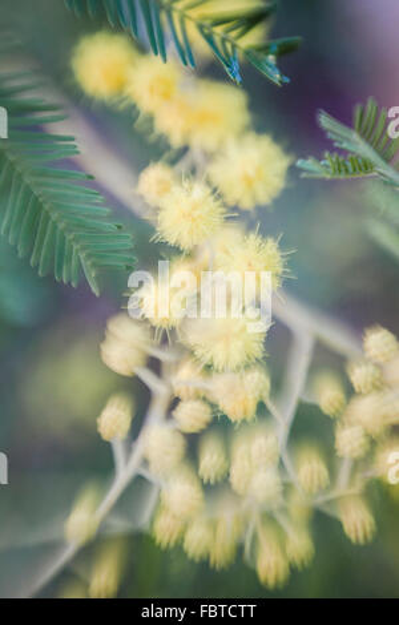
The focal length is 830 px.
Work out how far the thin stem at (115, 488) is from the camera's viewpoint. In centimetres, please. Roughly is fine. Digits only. 9
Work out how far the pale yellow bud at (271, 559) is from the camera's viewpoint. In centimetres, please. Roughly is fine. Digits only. 9
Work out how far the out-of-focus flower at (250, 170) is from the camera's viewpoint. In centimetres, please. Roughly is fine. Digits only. 8
